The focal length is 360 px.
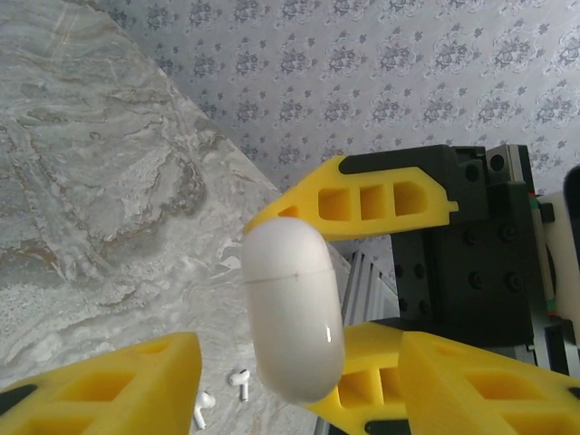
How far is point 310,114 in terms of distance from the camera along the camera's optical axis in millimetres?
652

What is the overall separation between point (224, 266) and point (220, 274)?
14mm

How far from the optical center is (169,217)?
0.444m

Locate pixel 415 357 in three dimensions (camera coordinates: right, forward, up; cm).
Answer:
(2.8, 7.8, -3.1)

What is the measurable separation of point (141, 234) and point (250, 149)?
36.1 centimetres

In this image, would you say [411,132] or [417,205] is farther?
[411,132]

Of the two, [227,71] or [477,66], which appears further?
[227,71]

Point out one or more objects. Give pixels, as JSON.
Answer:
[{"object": "white charging case", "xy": [292, 308]}]

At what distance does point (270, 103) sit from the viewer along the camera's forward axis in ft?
2.169

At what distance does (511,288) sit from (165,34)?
0.706m

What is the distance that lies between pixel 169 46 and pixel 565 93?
67.2cm

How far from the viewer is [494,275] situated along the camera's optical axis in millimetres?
129

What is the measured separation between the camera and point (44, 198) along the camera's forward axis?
1.129 ft

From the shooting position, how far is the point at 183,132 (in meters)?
0.555

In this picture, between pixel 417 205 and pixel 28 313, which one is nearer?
pixel 417 205

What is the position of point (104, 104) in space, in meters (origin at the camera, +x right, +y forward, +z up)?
(-0.244, 0.468, 0.150)

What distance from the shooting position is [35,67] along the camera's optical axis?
1.384 ft

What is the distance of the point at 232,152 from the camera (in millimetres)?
625
